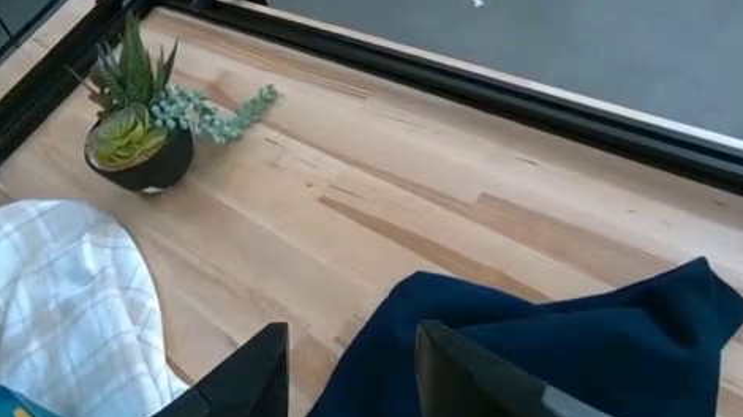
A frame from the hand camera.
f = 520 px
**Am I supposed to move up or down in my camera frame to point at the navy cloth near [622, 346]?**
Camera frame says down.

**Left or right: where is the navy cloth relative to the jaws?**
Hmm, right.

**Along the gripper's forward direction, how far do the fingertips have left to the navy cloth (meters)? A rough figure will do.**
0.16 m more.

